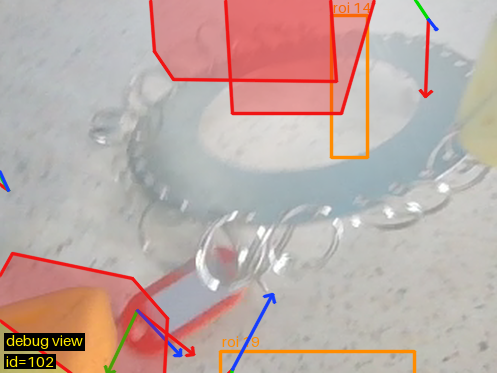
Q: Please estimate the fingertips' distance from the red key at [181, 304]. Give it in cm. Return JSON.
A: {"estimate_cm": 12.9}
